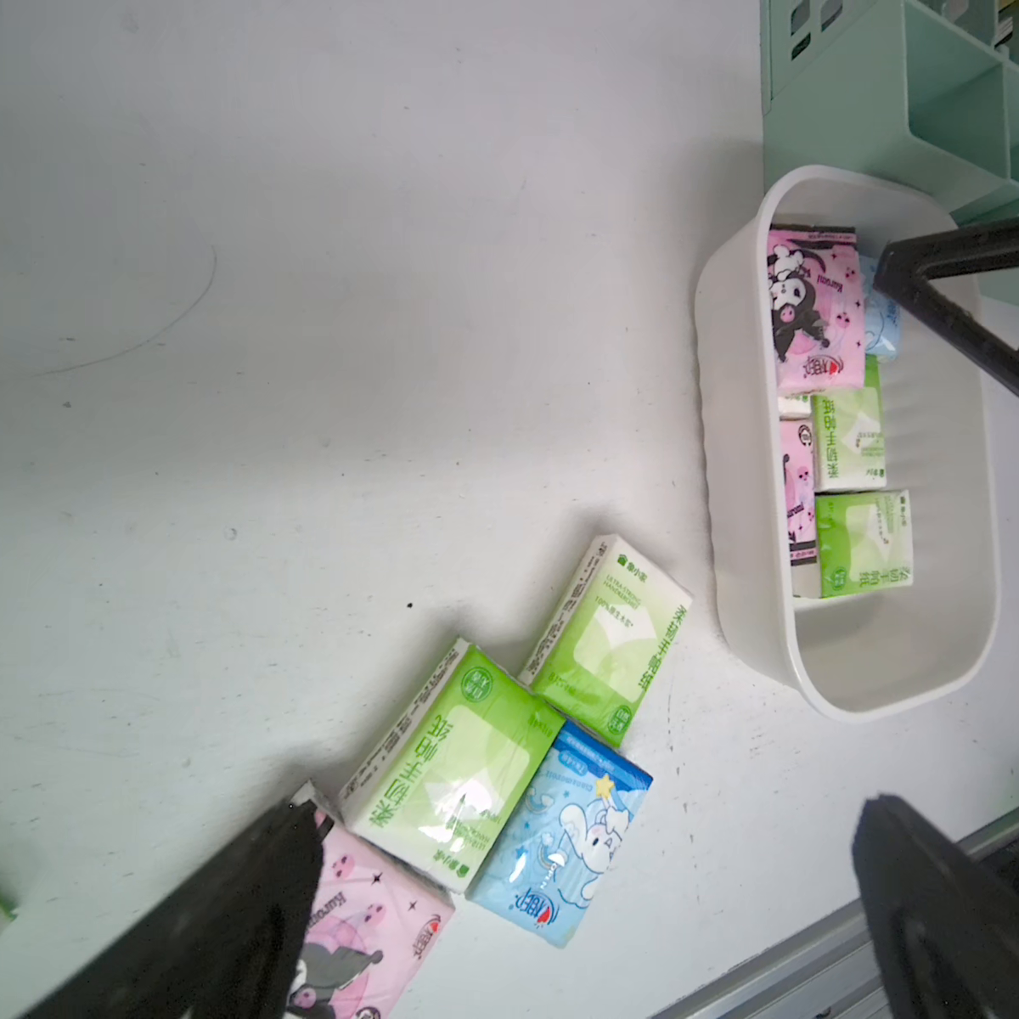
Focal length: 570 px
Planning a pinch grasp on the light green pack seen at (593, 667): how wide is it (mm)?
53 mm
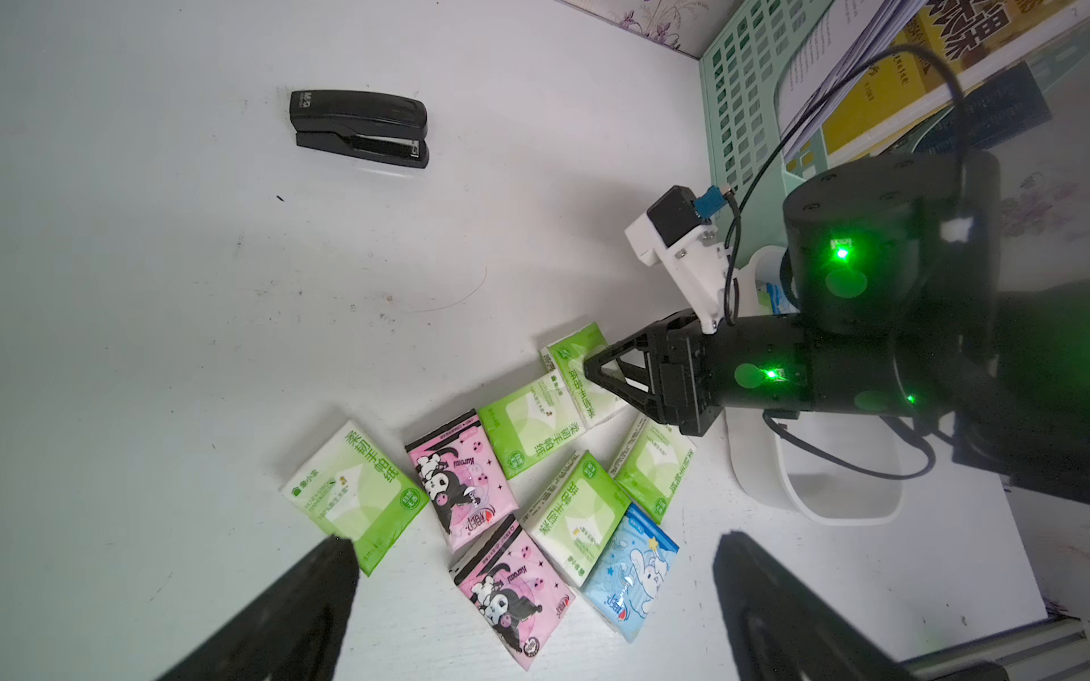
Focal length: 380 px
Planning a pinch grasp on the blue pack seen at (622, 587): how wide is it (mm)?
52 mm
